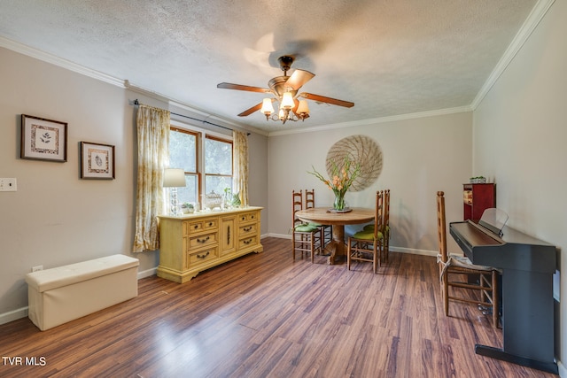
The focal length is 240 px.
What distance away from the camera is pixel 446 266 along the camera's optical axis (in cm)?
219

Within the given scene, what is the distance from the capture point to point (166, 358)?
1721 millimetres

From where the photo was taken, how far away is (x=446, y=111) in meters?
4.04

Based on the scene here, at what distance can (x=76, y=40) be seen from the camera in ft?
7.03

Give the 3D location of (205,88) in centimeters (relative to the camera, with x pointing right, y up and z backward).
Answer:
(-103, 132, -320)

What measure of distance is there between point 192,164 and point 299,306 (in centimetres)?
278

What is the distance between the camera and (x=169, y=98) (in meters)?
3.51

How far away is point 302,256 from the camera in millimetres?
4176

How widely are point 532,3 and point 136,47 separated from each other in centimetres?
315

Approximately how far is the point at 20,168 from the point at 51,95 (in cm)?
79

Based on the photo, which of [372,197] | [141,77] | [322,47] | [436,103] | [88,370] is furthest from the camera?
[372,197]

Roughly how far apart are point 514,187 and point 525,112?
0.69 m

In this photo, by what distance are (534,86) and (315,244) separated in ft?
12.1

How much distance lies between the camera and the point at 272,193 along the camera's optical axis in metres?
5.70

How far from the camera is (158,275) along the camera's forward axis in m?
3.30

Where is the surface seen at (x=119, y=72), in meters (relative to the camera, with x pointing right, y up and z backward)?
(-1.85, 1.32, -2.73)

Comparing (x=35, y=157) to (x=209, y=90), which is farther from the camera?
(x=209, y=90)

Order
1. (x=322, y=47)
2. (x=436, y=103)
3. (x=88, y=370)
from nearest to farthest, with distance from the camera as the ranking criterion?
(x=88, y=370) → (x=322, y=47) → (x=436, y=103)

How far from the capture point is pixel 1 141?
7.09 ft

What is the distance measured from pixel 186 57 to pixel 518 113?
10.4ft

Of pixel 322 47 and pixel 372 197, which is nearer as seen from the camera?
pixel 322 47

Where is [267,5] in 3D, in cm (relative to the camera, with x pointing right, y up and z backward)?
(-11, 129, -170)

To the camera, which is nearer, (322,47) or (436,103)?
(322,47)
